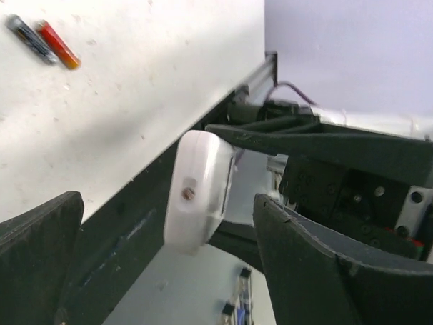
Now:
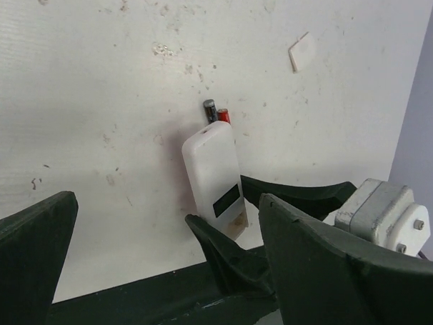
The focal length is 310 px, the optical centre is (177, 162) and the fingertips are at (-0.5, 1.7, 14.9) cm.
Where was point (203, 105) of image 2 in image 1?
[9, 29]
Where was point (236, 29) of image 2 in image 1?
out of view
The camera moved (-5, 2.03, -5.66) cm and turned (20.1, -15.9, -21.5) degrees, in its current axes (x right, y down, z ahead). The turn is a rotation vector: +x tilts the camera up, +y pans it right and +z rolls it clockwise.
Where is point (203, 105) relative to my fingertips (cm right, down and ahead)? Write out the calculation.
In image 1: (9, 29)
Lens distortion: small
Corrected for the turn = (9, 29) rotated by (-20.1, 15.9, 21.5) degrees = (147, 121)
Shift in x = 147 - 203 = -56 px
Pixels from centre = 147 - 177 = -30 px
Depth = (focal length * move right - pixels from centre * move ahead) / shift = (310 * (-5) - (-30) * (-5.66)) / (-56) = (-1550 - 169.8) / (-56) = -1719.8 / (-56) = 30.7 cm
Right of the camera = (x - centre x) * depth / focal length = (203 - 177) * 30.7 / 310 = 2.6 cm
Down from the camera = (y - centre y) * depth / focal length = (105 - 162) * 30.7 / 310 = -5.6 cm
Offset = (right, down, depth) - fingertips = (2.6, -5.6, 30.7) - (-0.5, 1.7, 14.9) = (3.1, -7.3, 15.8) cm
Between the fingers? no
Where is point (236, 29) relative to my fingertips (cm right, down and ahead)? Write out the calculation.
In image 1: out of view, so can't triangulate
Depth: about 31.9 cm
Right of the camera = (x - centre x) * depth / focal length = (236 - 177) * 31.9 / 310 = 6.1 cm
Down from the camera = (y - centre y) * depth / focal length = (29 - 162) * 31.9 / 310 = -13.7 cm
Offset = (right, down, depth) - fingertips = (6.1, -13.7, 31.9) - (-0.5, 1.7, 14.9) = (6.6, -15.4, 17.0) cm
Between the fingers? no
